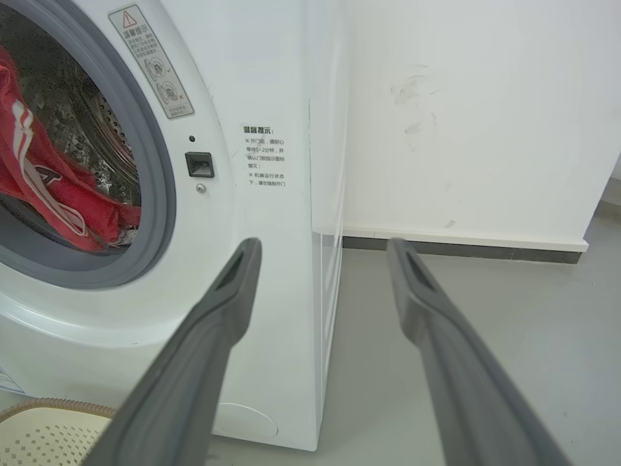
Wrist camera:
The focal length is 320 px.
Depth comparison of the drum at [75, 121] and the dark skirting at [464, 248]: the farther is the dark skirting.
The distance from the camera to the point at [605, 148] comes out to 73.4 cm.
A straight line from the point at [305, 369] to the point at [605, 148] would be 89.2 cm long.
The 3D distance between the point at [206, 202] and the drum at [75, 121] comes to 59.2 cm.
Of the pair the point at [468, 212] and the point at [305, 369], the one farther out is the point at [468, 212].
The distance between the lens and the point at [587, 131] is 72.3 cm.
